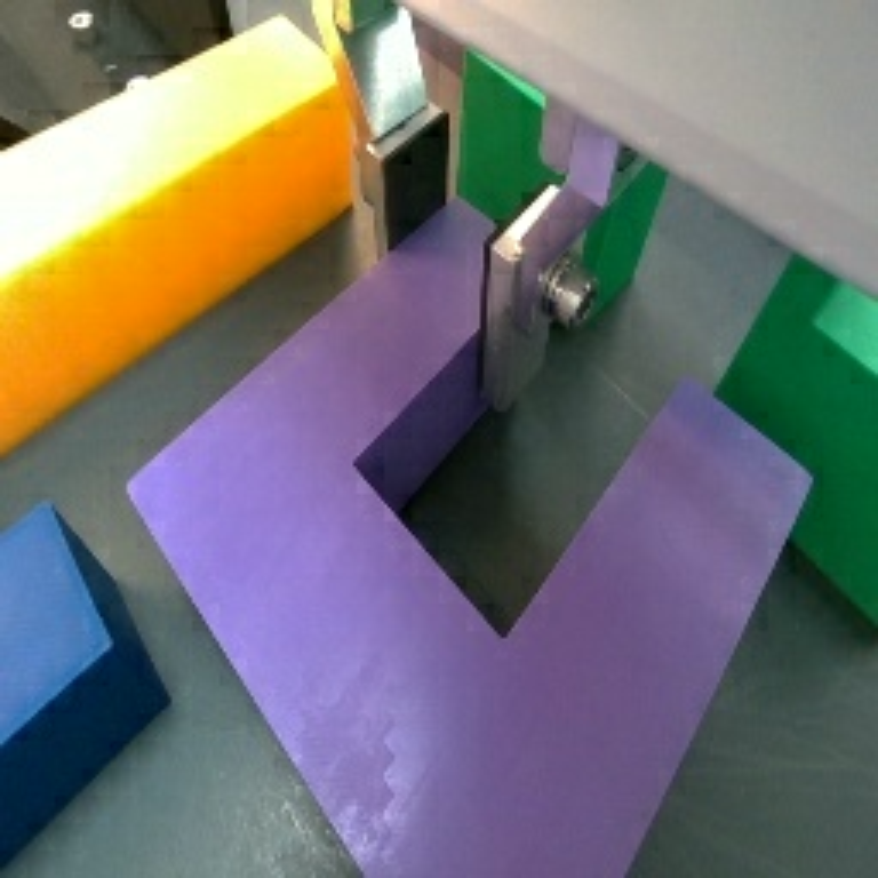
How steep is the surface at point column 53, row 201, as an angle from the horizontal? 1°
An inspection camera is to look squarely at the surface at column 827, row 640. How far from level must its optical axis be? 90°
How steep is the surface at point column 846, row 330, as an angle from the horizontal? 0°
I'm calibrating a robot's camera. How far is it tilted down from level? 56°
